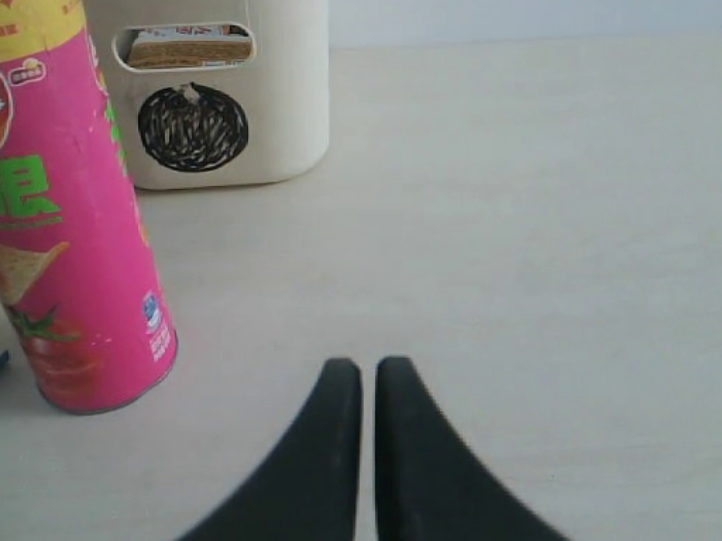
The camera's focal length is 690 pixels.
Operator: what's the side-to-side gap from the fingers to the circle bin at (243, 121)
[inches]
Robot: left by 3.1
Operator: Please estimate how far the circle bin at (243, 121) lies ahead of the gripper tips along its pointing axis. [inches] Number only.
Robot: 13.0
